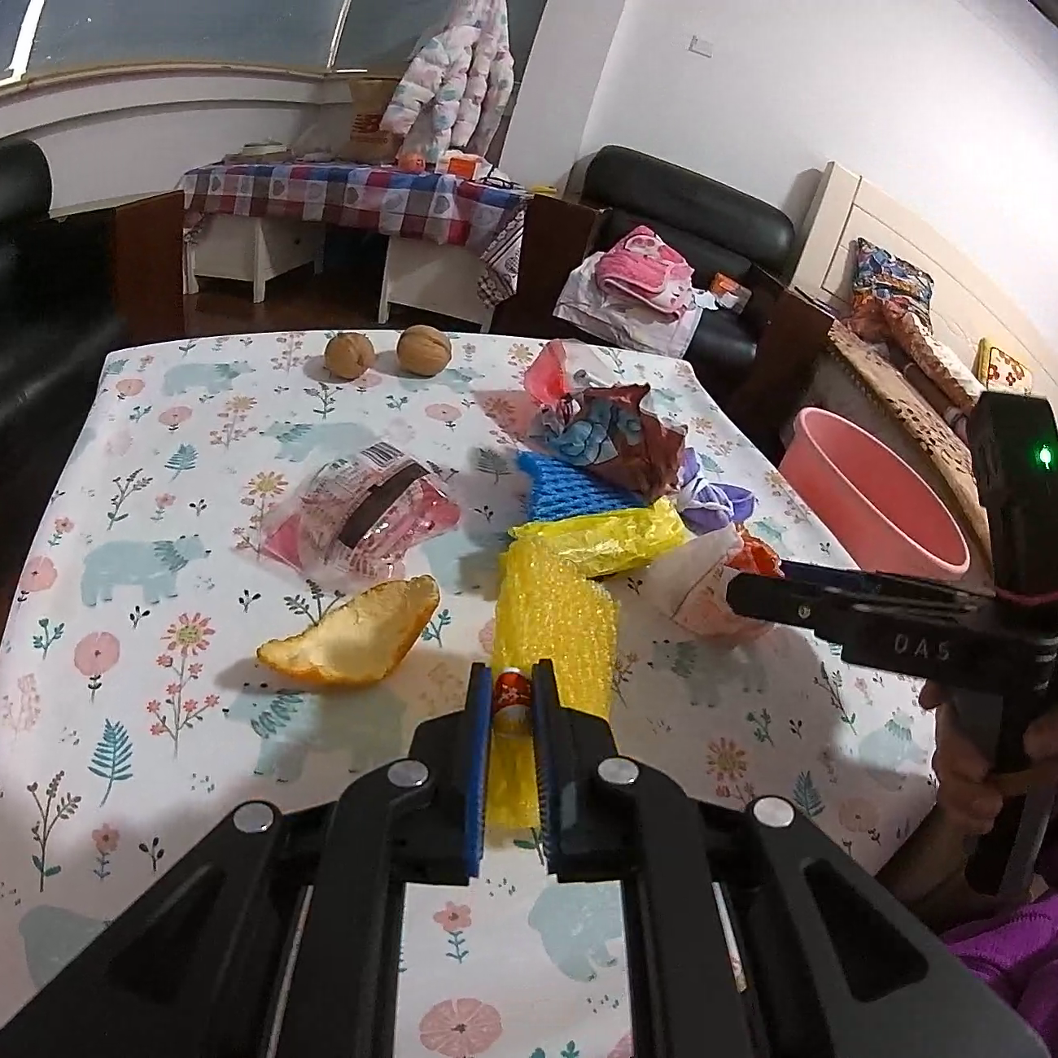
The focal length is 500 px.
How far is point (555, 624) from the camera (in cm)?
14.2
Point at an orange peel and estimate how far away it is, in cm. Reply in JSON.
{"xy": [356, 644], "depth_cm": 17.0}
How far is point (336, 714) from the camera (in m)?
0.163
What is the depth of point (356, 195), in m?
1.155
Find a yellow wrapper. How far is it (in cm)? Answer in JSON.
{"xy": [614, 541], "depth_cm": 22.1}
